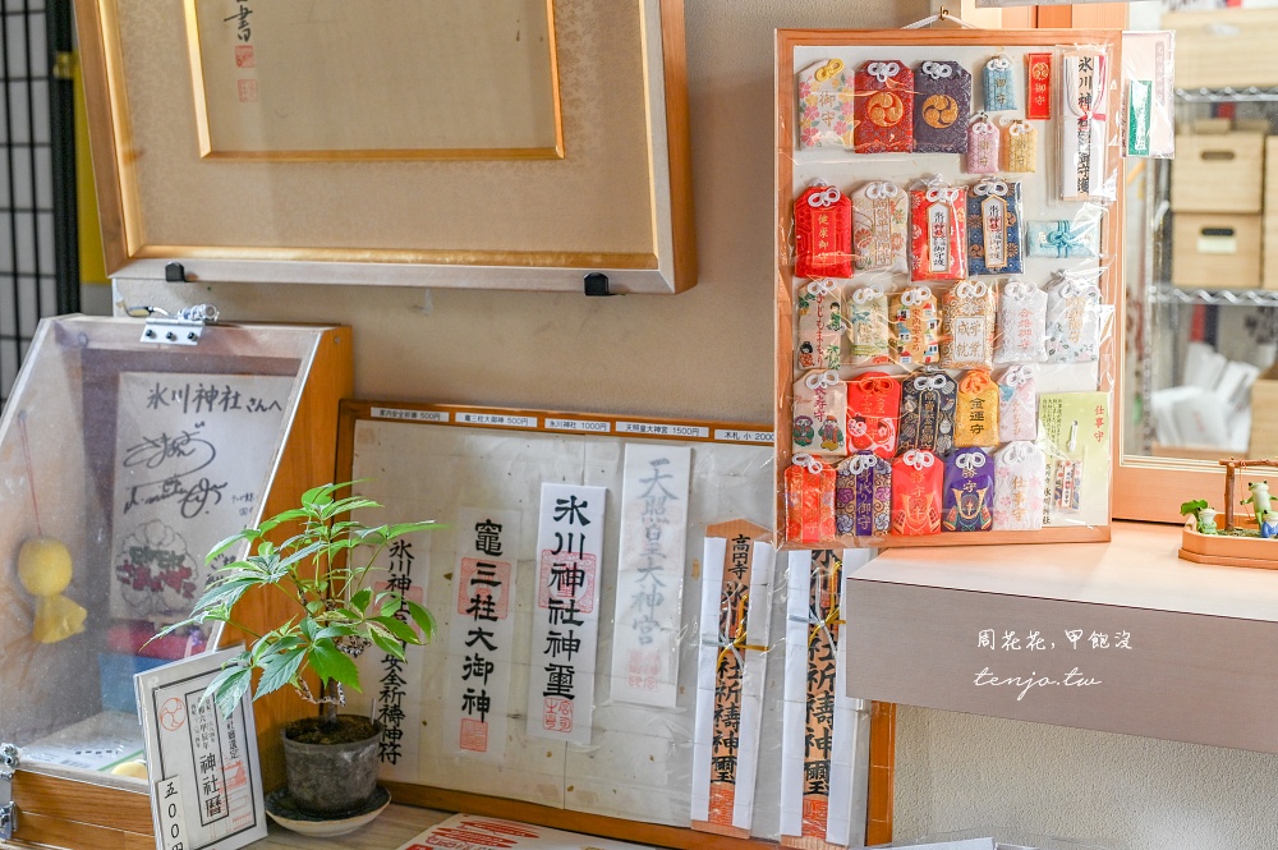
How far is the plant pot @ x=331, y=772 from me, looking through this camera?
5.3 ft

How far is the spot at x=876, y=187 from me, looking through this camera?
4.9 ft

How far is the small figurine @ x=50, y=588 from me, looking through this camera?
5.7 ft

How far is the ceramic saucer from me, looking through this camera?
5.2 ft

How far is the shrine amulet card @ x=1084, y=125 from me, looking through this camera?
4.8 ft

